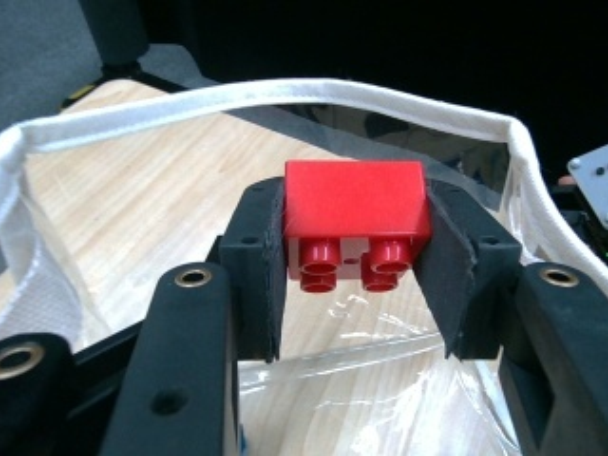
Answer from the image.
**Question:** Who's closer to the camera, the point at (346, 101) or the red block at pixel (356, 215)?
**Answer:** The red block at pixel (356, 215).

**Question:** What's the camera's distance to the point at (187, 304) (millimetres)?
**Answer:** 68 millimetres.

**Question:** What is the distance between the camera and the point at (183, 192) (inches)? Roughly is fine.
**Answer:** 15 inches.

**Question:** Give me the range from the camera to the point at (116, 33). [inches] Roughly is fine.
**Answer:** 52 inches.

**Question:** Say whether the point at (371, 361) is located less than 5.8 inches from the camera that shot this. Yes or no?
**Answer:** No.

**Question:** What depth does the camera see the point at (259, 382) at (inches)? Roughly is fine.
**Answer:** 11 inches.

